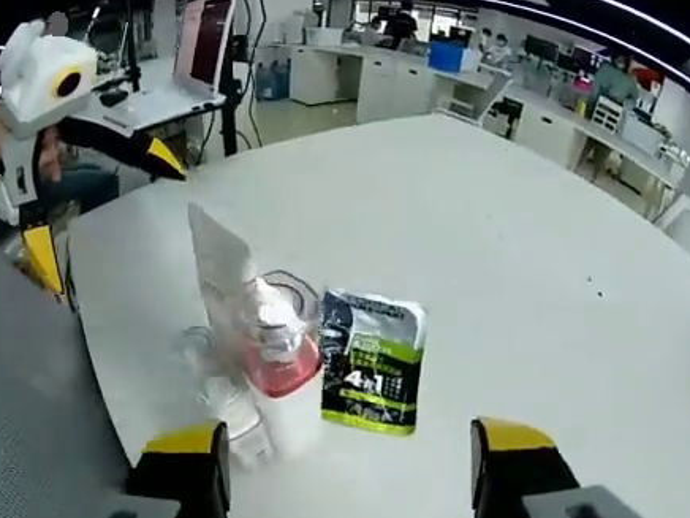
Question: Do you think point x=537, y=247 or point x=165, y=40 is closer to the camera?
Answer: point x=537, y=247

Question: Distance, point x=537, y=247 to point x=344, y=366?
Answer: roughly 38.2 centimetres

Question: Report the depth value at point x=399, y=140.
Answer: roughly 78.4 centimetres

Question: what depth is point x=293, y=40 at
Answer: roughly 324.1 centimetres

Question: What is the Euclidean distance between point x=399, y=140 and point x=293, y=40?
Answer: roughly 340.8 centimetres

